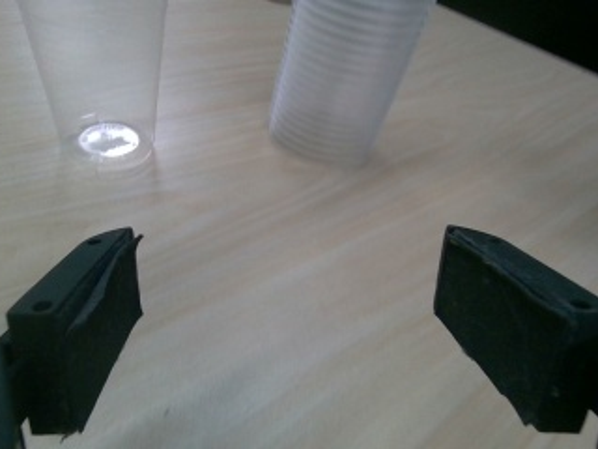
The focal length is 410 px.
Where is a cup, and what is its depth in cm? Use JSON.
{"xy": [352, 36], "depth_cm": 19.4}
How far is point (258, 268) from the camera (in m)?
0.184
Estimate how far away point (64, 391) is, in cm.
6.7
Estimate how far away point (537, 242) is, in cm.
22.9
